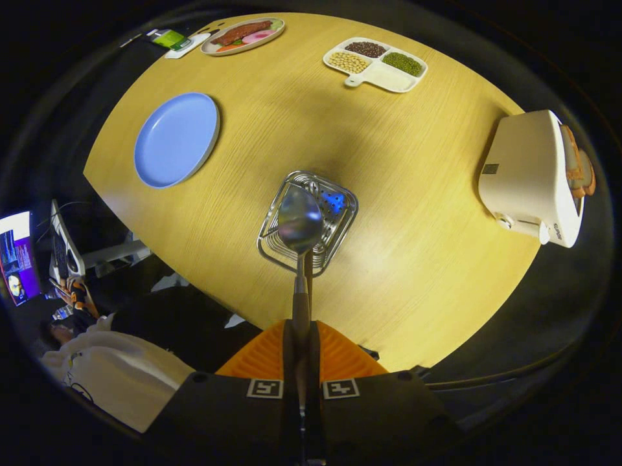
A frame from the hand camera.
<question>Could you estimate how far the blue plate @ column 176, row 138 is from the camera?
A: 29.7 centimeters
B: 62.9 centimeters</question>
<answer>A: 29.7 centimeters</answer>
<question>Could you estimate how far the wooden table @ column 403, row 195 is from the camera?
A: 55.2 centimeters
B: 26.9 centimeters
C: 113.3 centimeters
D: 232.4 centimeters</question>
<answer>B: 26.9 centimeters</answer>
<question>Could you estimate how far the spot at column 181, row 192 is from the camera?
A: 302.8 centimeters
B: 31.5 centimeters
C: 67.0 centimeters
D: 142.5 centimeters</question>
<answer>B: 31.5 centimeters</answer>
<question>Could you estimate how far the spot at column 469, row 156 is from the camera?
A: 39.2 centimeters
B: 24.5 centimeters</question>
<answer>B: 24.5 centimeters</answer>
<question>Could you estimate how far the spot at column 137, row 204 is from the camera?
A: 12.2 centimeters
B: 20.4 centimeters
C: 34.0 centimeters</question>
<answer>C: 34.0 centimeters</answer>
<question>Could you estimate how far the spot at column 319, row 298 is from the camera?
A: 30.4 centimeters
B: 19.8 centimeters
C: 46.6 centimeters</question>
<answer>A: 30.4 centimeters</answer>
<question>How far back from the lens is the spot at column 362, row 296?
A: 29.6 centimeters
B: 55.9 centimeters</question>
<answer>A: 29.6 centimeters</answer>
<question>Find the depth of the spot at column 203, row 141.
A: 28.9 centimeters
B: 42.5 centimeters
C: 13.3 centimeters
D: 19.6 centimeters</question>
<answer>A: 28.9 centimeters</answer>
